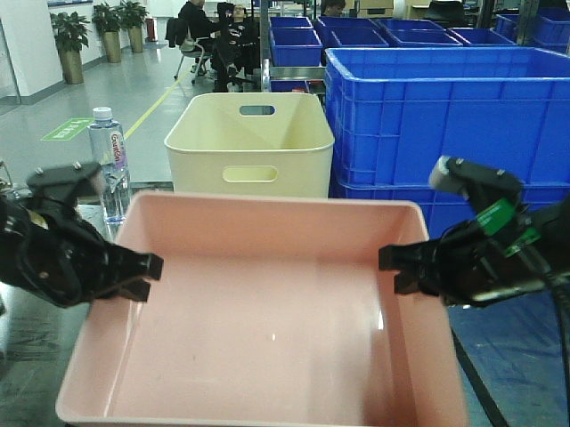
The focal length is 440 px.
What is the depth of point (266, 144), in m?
0.971
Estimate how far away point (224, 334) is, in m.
0.483
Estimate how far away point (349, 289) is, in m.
0.523
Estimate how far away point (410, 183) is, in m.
0.658
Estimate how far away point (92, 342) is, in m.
0.387
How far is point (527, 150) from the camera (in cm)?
64.4
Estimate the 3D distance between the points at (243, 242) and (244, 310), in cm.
8.8
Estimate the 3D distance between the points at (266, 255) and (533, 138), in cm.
42.6
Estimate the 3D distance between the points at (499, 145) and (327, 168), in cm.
25.5
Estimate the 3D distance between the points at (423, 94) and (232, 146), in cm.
47.4
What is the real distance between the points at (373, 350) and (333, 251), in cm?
13.0
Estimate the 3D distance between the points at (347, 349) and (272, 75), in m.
2.952
